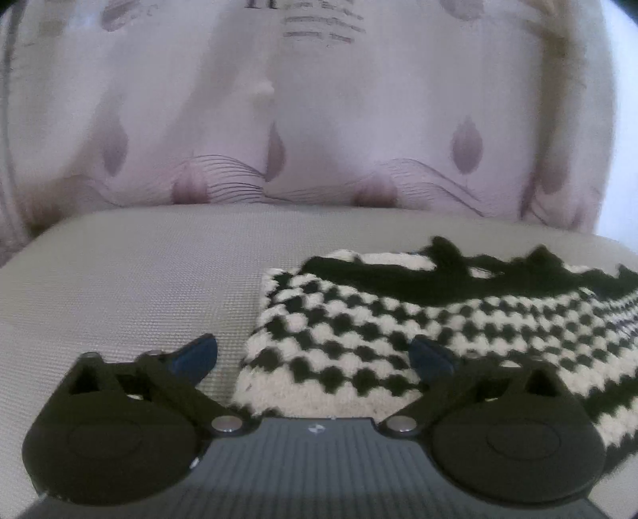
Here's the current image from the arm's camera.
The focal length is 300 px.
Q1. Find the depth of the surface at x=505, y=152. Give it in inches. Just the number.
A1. 14.3

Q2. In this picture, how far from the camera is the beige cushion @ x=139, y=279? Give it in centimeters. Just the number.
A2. 24.1

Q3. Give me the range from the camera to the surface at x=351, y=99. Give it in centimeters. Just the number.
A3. 31.1

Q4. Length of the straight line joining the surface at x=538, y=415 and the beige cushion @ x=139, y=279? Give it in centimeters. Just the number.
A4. 29.1

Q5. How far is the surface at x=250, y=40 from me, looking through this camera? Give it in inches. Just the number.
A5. 10.7

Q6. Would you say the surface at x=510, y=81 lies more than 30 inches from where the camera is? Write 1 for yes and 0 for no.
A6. 0

